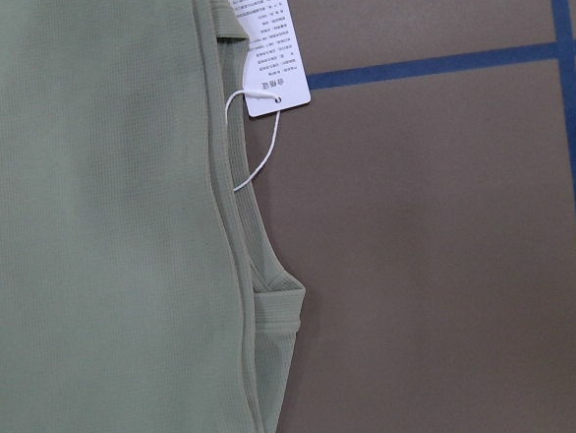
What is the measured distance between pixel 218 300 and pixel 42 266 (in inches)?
4.63

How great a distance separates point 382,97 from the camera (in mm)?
279

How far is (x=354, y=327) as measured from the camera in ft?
0.922

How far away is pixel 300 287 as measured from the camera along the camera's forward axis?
0.918 feet

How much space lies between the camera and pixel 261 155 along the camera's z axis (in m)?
0.285

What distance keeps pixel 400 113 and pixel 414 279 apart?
102 millimetres

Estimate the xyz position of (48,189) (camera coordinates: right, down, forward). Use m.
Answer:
(-0.154, -0.017, 0.291)

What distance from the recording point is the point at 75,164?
290 millimetres

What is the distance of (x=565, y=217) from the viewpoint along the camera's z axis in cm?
27.2

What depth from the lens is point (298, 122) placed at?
0.283 meters

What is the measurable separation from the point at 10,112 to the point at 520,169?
32.4 centimetres

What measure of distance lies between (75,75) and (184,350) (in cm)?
19.0

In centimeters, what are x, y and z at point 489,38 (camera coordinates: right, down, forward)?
(12.3, -10.8, 27.5)

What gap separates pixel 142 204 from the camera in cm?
28.6

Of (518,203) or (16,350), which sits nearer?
(518,203)

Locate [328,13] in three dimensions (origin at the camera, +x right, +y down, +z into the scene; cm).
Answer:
(2.5, -12.7, 28.1)

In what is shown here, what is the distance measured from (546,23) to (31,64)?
32.4cm

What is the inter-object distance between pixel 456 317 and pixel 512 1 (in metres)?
0.194

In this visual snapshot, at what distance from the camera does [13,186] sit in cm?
29.2
